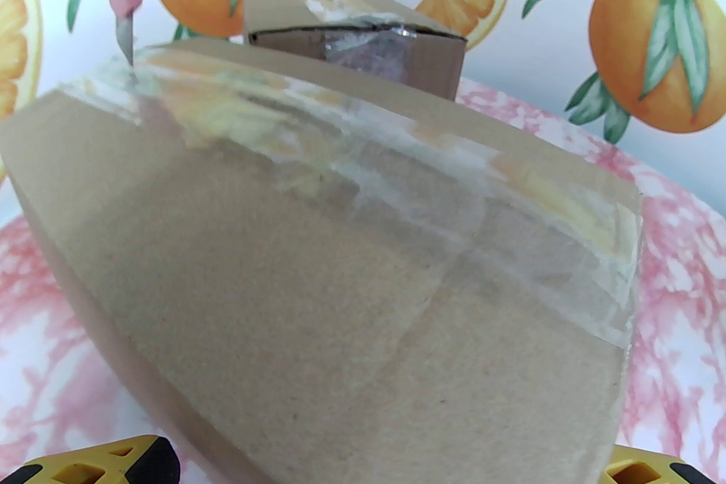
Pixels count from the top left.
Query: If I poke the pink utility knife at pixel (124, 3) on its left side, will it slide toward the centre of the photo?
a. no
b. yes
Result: b.
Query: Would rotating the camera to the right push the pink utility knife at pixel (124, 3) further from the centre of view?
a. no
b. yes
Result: b.
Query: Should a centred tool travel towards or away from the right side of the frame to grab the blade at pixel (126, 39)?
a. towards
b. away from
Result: b.
